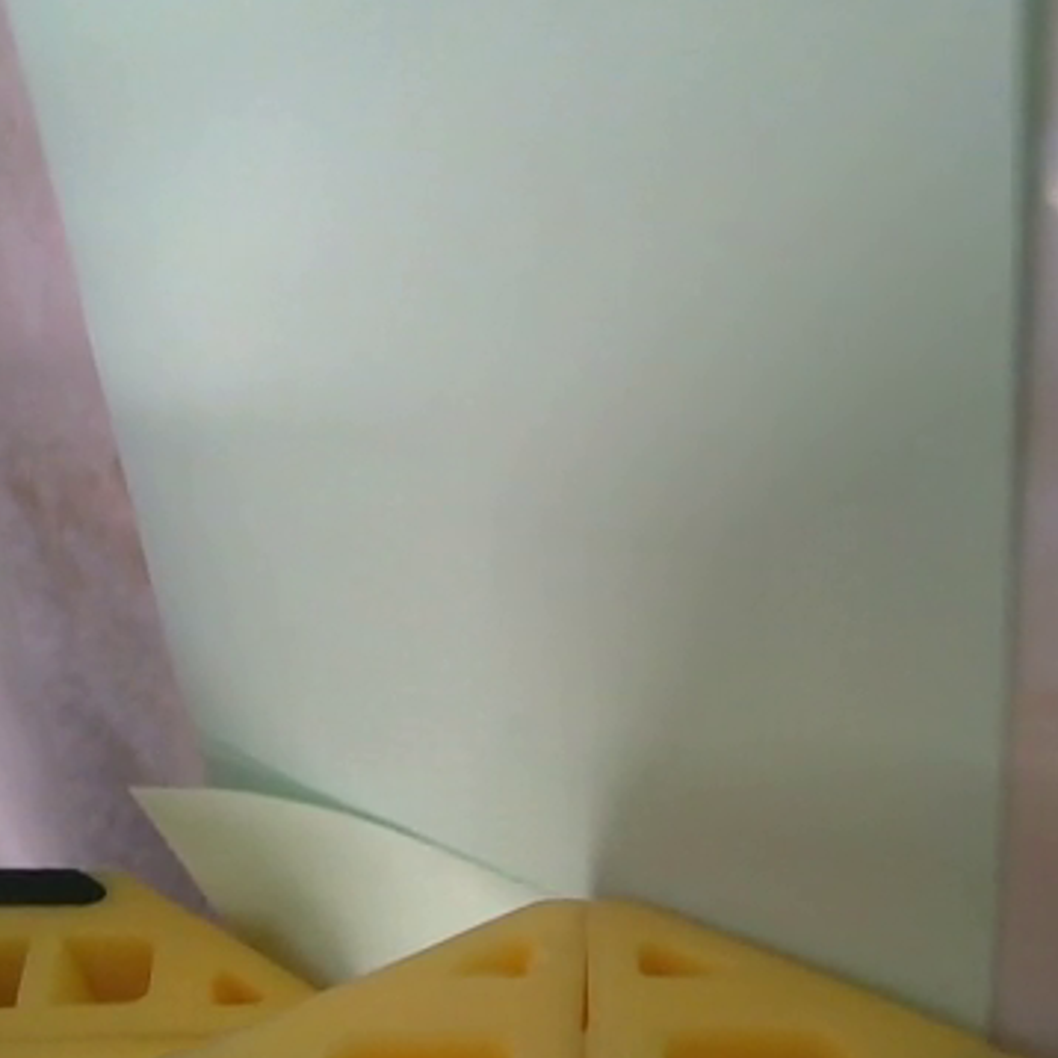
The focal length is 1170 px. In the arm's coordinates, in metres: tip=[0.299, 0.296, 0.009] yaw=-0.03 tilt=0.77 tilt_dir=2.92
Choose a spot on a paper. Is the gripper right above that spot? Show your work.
Paper: at (536, 158)
Where the gripper would land: (611, 945)
Offset right in the picture ≈ -0.004 m
Offset up in the picture ≈ 0.062 m
Picture right, in the arm's axes = (cos(yaw), sin(yaw)) = (cos(-0.03), sin(-0.03)) = (1.000, -0.030)
Picture up, in the arm's axes = (-sin(yaw), cos(yaw)) = (0.030, 1.000)
Move = offset right × picture right + offset up × picture up = -0.004 × (1.000, -0.030) + 0.062 × (0.030, 1.000) = (-0.002, 0.062) m
Target = tip + move = (0.299, 0.296) + (-0.002, 0.062) = (0.297, 0.358) m
Distance to move = √((-0.002)² + 0.062²) = 0.062 m
Lined up (within 0.02 m)? 0.062 ≥ 0.02, so no
